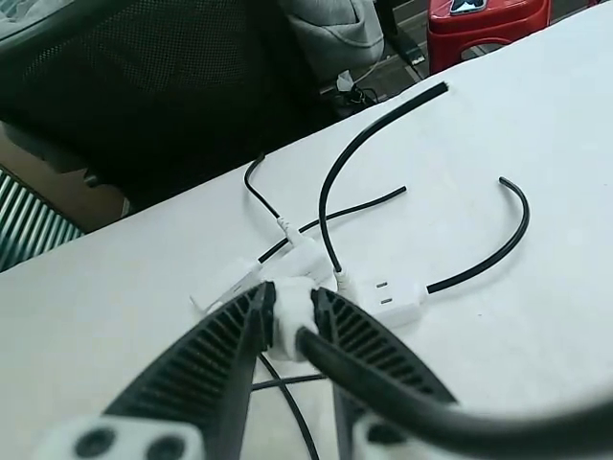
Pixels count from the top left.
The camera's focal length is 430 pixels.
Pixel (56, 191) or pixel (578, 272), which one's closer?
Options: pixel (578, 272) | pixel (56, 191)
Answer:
pixel (578, 272)
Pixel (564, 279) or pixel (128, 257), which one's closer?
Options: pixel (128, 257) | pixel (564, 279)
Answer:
pixel (564, 279)
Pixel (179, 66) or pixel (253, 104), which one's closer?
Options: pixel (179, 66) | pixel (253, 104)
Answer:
pixel (179, 66)
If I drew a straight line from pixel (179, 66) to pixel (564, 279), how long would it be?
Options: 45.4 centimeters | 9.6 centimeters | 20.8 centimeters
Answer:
45.4 centimeters
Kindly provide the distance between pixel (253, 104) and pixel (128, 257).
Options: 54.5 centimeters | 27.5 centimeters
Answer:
27.5 centimeters
